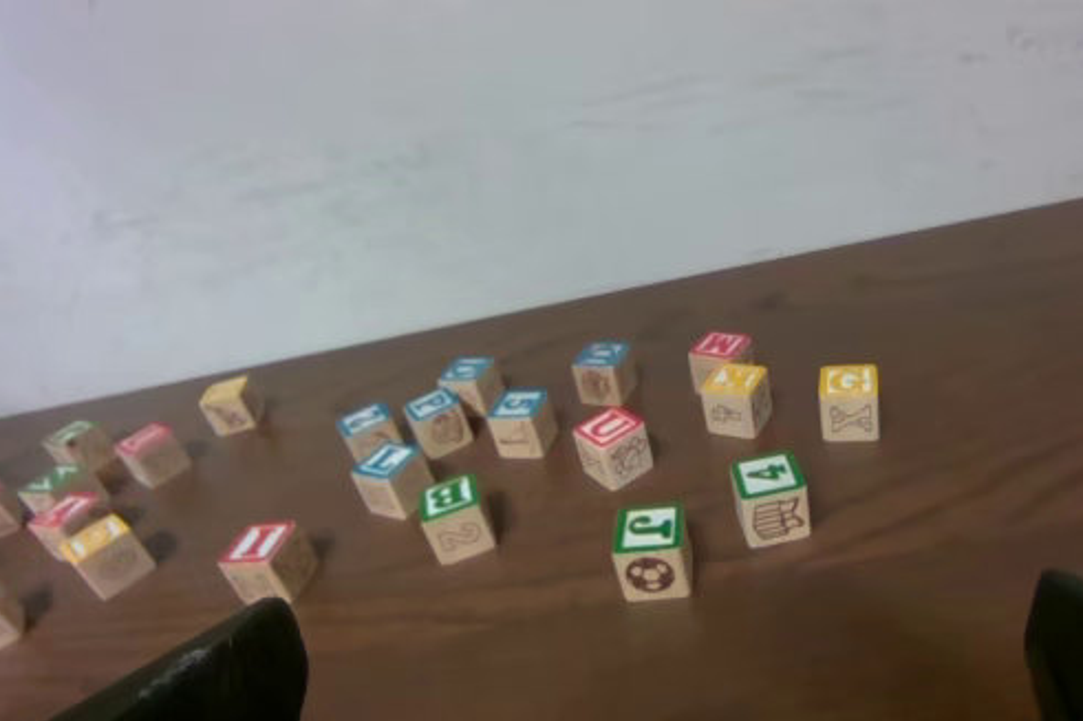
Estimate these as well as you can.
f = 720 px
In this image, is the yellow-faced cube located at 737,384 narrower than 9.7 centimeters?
Yes
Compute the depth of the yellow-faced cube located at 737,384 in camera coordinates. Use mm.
It's 402 millimeters away.
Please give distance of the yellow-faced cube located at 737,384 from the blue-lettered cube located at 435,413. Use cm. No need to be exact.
Looks like 19 centimeters.
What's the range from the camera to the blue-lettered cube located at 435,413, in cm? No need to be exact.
Its depth is about 44 centimeters.
